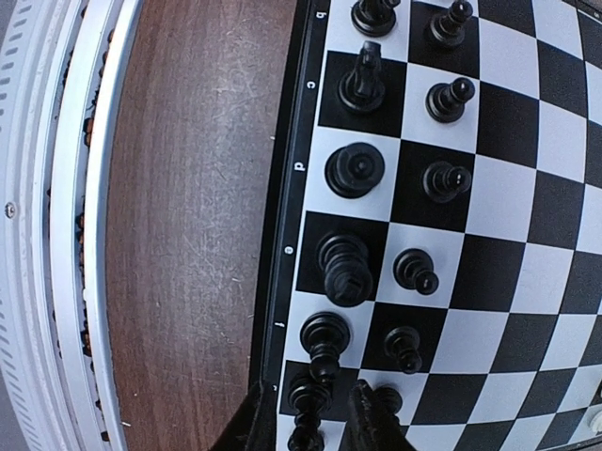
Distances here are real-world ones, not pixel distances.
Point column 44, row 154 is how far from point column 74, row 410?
18cm
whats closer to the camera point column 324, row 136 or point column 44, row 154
point column 324, row 136
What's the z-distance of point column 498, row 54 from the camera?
11cm
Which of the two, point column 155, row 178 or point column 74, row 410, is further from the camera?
point column 74, row 410
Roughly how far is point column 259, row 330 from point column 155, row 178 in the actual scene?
8cm
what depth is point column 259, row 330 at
13cm
